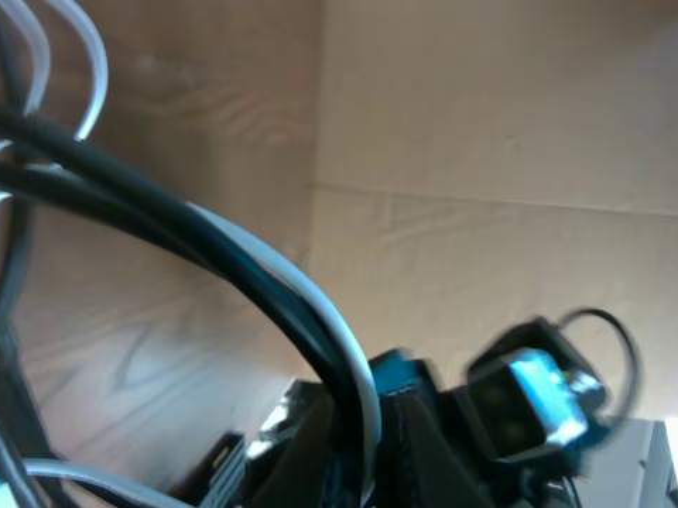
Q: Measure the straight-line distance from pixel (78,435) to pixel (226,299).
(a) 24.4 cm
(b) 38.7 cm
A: (a)
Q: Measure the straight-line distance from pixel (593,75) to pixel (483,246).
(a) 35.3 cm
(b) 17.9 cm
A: (a)
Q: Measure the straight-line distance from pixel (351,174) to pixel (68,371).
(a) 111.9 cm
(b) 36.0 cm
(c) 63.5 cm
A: (c)
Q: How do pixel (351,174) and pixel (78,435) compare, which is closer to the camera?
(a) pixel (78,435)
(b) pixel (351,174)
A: (a)
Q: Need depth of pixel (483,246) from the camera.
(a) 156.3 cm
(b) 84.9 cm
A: (b)
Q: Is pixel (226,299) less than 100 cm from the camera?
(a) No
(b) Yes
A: (b)
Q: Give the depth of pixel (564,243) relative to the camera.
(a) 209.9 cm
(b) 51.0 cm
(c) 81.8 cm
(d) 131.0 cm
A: (c)
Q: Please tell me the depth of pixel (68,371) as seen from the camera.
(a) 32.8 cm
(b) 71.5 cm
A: (a)
